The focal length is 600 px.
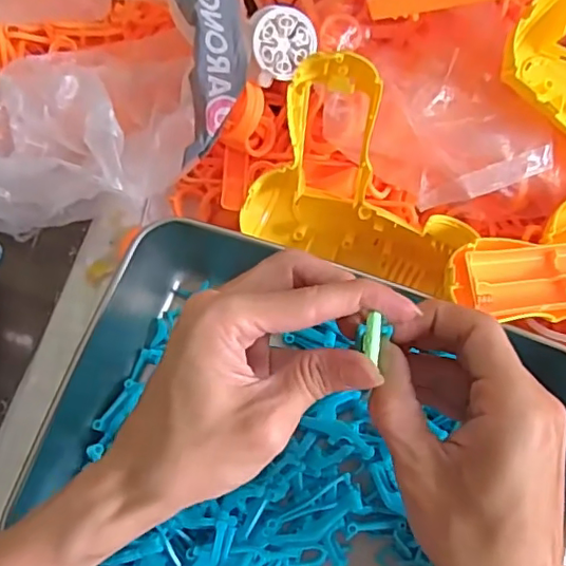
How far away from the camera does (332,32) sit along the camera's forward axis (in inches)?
13.78

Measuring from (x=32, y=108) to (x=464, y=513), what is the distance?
300 mm

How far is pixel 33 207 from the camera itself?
1.181ft

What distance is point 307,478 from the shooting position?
0.313 m

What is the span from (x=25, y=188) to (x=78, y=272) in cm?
5.5

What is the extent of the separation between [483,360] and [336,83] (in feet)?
0.498

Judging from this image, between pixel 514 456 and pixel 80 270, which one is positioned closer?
pixel 514 456

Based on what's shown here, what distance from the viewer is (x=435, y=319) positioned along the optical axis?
24.1cm

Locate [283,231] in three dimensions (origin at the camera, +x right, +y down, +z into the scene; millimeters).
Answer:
(1, -30, 361)

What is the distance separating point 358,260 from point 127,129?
0.508 ft

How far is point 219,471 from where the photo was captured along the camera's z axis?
0.721 ft

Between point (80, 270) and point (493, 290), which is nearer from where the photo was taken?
point (493, 290)

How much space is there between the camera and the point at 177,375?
0.225 metres

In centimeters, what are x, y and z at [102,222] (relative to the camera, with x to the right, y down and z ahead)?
(-11.0, -3.6, 37.9)

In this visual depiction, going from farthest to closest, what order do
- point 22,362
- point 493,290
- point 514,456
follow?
point 22,362, point 493,290, point 514,456

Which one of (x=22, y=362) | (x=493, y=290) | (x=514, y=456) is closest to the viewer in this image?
(x=514, y=456)

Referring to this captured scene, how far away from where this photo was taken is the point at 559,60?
32.7 centimetres

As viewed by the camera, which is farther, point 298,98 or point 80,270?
point 80,270

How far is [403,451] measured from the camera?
229 millimetres

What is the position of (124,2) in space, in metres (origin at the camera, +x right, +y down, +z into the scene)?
(-0.091, -0.160, 0.364)

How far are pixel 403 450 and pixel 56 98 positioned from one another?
0.260 meters

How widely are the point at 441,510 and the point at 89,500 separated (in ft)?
0.442

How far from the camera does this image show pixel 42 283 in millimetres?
370
